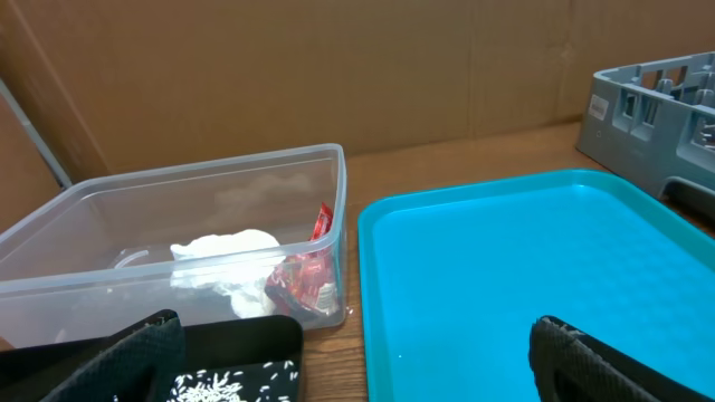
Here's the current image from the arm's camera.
What's the depth of pixel [346, 287] in this frame?
a) 33.5 cm b) 15.8 cm c) 7.4 cm d) 3.5 cm
-> a)
Looking at this photo, what's the depth of pixel [623, 145]?
a) 82.6 cm b) 23.0 cm c) 43.6 cm d) 156.5 cm
-> c)
Depth of pixel [598, 158] from the viewer?
a) 48.4 cm b) 11.6 cm c) 23.7 cm d) 98.8 cm
-> a)
Tell me the distance between pixel [559, 180] and pixel [346, 287].
a) 123.1 cm b) 253.9 cm c) 59.7 cm d) 28.9 cm
-> d)
For pixel [339, 168] and pixel [287, 103], whose distance to the camera is larger?
a) pixel [287, 103] b) pixel [339, 168]
-> a)
I'd like the distance from the camera to pixel [170, 58].
a) 94.6 cm b) 275.6 cm c) 55.5 cm d) 161.5 cm
-> c)
How far away from the viewer does pixel [559, 180] sit?
a) 43.3 cm b) 28.9 cm
-> a)
Using depth, how far is pixel [287, 103] from pixel [623, 145]?
a) 24.7 cm b) 46.8 cm
-> b)
